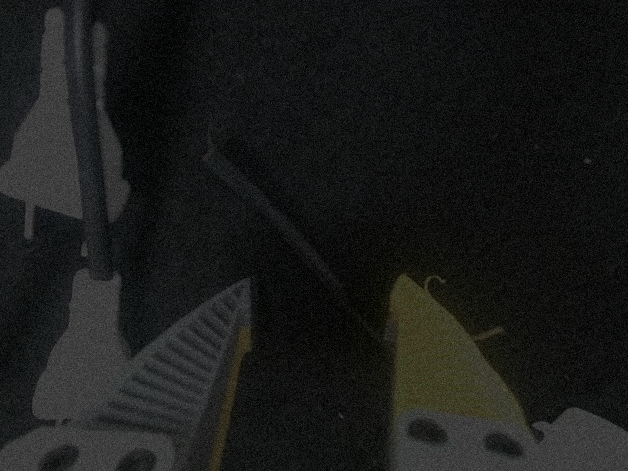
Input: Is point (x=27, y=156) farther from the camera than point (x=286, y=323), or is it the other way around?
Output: point (x=286, y=323)
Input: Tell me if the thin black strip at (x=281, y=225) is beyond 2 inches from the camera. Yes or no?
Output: yes
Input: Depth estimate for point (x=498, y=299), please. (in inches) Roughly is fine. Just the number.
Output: 5
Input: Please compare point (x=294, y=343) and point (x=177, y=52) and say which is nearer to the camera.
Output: point (x=177, y=52)
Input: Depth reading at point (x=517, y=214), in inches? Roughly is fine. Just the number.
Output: 5
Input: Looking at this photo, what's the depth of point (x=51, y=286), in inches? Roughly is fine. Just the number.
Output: 4
